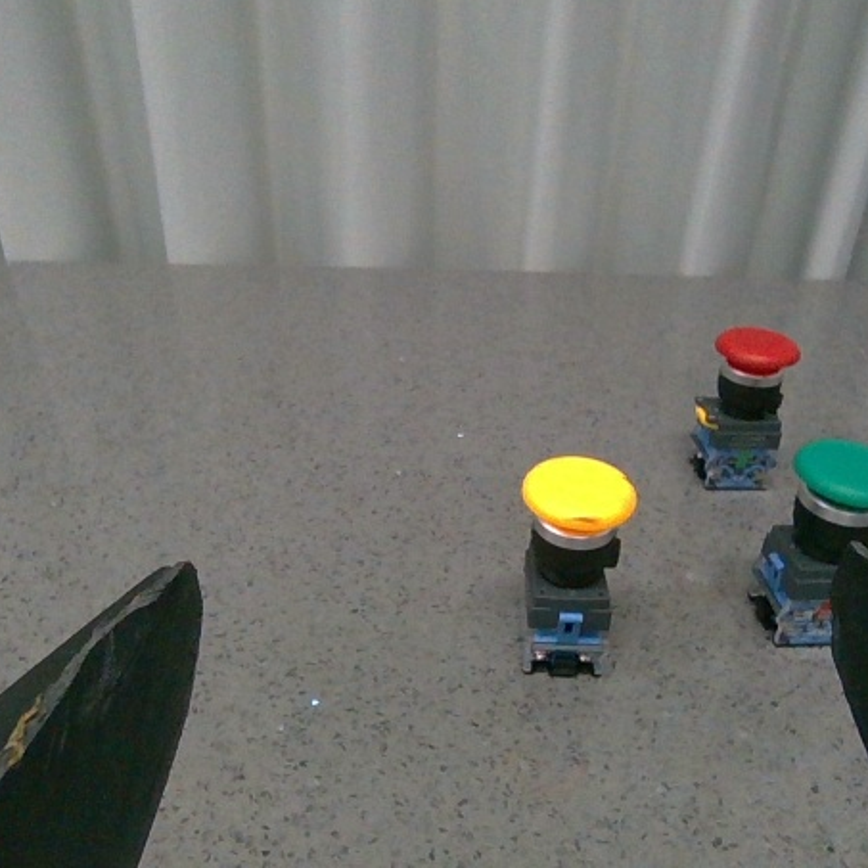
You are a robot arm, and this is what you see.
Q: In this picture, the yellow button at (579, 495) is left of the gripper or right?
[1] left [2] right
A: [2]
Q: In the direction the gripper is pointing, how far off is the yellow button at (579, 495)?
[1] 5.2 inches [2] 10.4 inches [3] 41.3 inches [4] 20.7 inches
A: [1]
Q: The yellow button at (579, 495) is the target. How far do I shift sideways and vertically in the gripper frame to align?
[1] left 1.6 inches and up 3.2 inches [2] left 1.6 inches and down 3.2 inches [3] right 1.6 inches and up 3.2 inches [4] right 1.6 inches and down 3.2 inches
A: [4]
